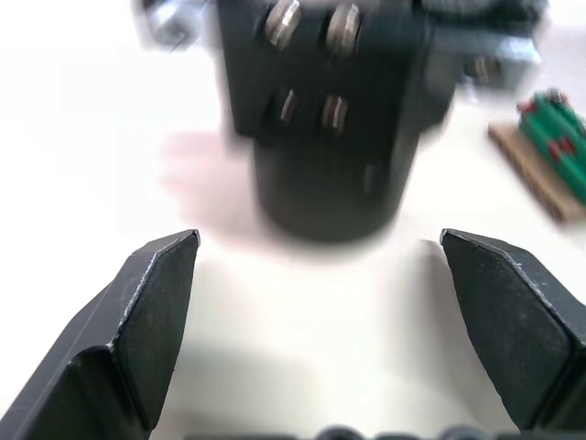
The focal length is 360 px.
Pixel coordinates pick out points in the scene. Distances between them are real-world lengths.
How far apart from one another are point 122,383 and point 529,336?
72 millimetres

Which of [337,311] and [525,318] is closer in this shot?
[525,318]

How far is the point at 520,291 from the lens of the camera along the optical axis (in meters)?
0.07

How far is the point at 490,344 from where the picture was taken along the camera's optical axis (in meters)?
0.08

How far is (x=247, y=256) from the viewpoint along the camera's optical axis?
104mm

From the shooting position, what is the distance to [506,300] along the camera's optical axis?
0.07 metres

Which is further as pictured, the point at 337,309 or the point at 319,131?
the point at 337,309

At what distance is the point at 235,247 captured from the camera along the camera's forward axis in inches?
4.19

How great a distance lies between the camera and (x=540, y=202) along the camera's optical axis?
11.7 centimetres

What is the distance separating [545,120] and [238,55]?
11.9cm

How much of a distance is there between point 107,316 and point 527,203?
12.4cm

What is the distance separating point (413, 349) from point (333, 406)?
0.02 meters

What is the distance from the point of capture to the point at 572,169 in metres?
0.12

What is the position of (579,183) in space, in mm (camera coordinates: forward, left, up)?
(113, -91, 11)

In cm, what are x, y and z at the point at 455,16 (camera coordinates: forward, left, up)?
(6.1, -2.8, 3.4)

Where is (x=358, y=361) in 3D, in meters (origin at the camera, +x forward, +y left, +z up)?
(0.084, -0.016, -0.033)

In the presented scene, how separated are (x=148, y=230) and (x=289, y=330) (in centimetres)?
5.4

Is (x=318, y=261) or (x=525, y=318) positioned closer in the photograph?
(x=525, y=318)

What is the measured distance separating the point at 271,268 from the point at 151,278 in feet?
0.12

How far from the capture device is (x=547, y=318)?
0.198 ft

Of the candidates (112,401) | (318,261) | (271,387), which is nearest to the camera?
(112,401)

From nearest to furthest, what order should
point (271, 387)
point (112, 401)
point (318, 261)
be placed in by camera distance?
point (112, 401)
point (271, 387)
point (318, 261)

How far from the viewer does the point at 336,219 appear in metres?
0.10
